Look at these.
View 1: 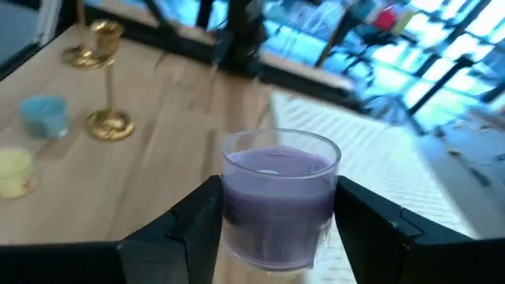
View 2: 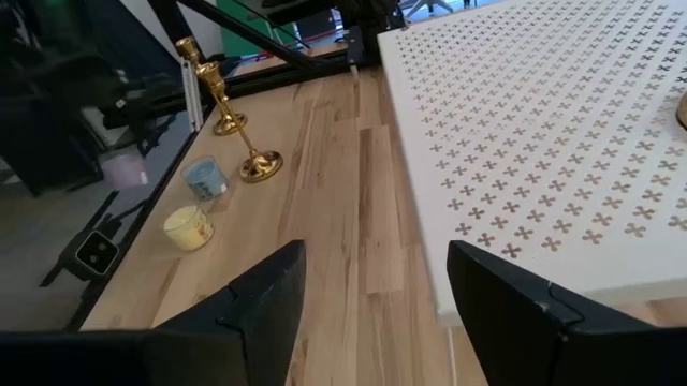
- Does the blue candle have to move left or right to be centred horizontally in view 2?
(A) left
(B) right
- (B) right
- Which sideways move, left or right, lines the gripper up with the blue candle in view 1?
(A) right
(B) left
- (B) left
